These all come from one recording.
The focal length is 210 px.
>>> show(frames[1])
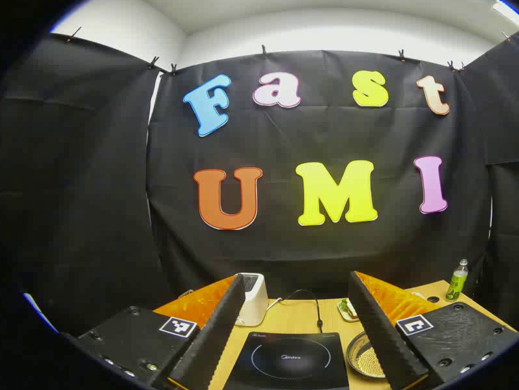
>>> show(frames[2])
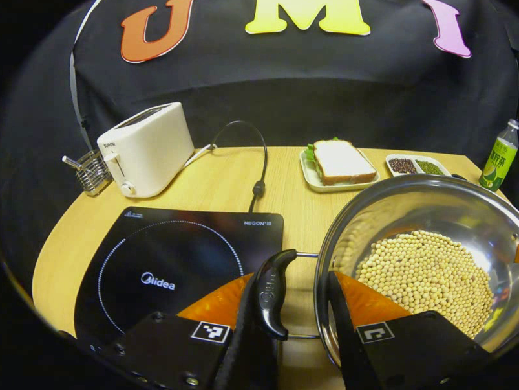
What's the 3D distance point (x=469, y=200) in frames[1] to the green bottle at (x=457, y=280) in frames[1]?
It's about 510 mm.

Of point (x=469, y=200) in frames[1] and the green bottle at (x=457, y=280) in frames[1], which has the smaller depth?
Should be the green bottle at (x=457, y=280) in frames[1].

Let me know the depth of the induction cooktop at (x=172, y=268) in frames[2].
Somewhere near 195 mm.

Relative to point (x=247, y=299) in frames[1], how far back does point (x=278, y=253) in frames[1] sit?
Looks like 273 mm.

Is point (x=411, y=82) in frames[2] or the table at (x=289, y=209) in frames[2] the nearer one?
The table at (x=289, y=209) in frames[2] is in front.

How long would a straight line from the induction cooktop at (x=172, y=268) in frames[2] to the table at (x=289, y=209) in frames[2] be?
They're about 195 mm apart.

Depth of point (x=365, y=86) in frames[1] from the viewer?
Point (x=365, y=86) in frames[1] sits about 753 mm away.

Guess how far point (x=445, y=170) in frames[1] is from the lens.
653 mm, roughly.

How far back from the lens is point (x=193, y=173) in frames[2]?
Depth: 438 mm.

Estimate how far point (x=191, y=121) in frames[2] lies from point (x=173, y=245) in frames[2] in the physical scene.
Around 451 mm, point to point.

